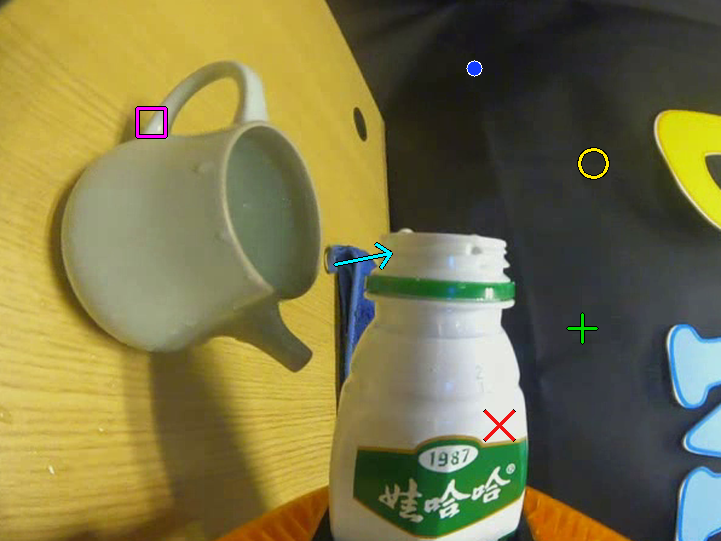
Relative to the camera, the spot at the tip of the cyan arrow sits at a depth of 87 mm.
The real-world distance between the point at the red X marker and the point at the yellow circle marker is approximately 512 mm.
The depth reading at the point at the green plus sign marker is 380 mm.
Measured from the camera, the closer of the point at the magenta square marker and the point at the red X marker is the point at the red X marker.
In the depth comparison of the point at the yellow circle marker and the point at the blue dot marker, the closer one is the point at the yellow circle marker.
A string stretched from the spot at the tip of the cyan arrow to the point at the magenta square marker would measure 116 mm.
